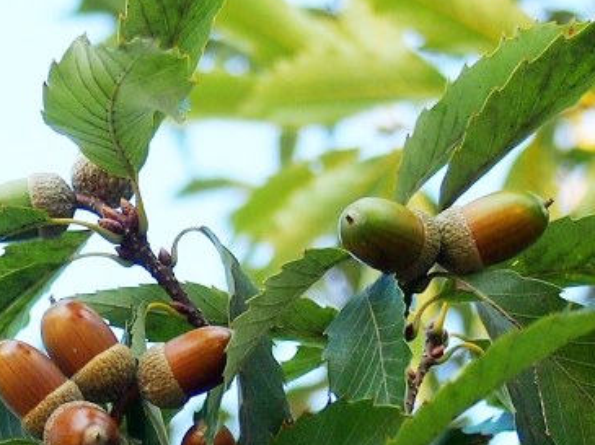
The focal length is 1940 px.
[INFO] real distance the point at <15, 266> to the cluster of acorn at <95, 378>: 5 cm
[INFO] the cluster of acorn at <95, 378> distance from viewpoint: 41 cm
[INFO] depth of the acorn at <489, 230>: 40 cm
